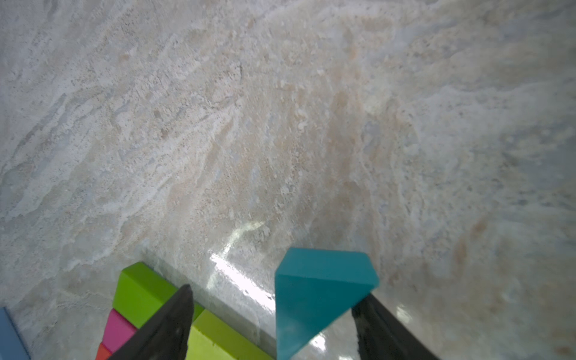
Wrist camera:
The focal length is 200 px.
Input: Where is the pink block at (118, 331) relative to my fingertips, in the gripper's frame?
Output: 0.112 metres to the left / 0.066 metres down / 0.020 metres forward.
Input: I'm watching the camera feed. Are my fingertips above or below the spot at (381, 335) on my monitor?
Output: Above.
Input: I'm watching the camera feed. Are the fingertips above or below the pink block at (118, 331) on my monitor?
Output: Above.
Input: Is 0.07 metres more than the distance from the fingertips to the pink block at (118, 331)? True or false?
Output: False.
